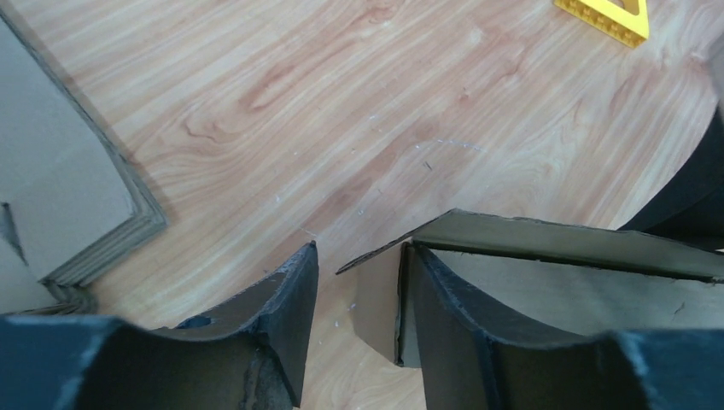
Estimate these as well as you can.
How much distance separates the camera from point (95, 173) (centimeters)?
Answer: ~19 cm.
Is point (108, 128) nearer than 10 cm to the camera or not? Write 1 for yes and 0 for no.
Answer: 0
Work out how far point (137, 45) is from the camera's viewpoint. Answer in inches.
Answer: ~10 in.
